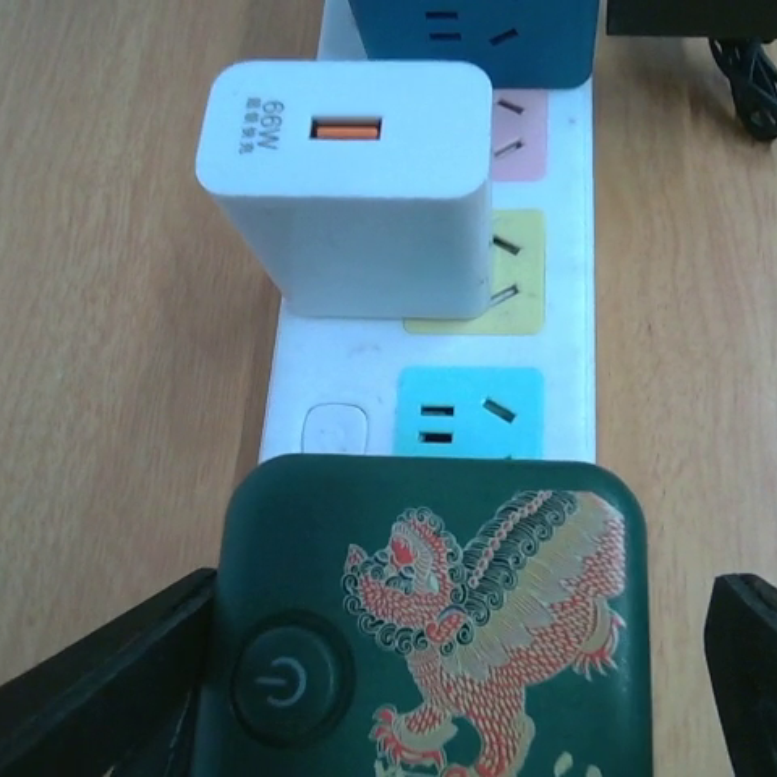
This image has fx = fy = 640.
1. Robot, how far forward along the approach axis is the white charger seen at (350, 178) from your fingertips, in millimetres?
38 millimetres.
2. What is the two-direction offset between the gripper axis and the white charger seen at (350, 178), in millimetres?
Left 22 millimetres, then up 57 millimetres.
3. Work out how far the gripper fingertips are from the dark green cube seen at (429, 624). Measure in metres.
0.020 metres.
